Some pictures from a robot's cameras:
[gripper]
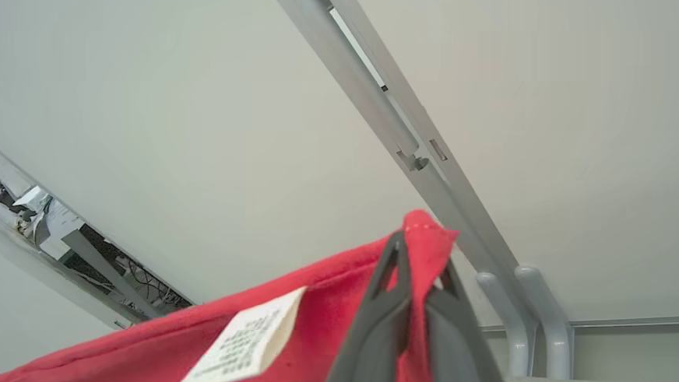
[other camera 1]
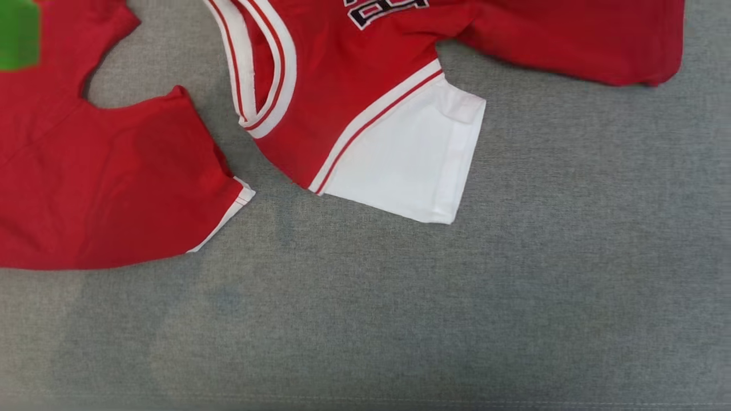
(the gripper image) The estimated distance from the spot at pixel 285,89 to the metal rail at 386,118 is 6 inches.
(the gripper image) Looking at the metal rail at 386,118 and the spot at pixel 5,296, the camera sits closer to the metal rail at 386,118.
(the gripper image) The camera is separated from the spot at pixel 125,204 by 37 inches.
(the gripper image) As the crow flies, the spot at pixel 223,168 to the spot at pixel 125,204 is 15 inches.
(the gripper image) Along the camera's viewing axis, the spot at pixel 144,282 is 48 inches out.
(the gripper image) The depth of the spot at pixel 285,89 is 21 inches.
